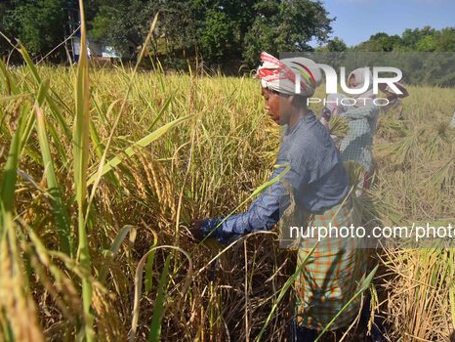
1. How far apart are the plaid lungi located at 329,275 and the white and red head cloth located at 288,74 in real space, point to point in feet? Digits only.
2.9
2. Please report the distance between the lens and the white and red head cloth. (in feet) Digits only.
5.1
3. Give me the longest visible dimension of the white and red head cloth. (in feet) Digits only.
0.9
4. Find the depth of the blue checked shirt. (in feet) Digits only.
5.0
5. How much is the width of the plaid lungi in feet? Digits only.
0.9
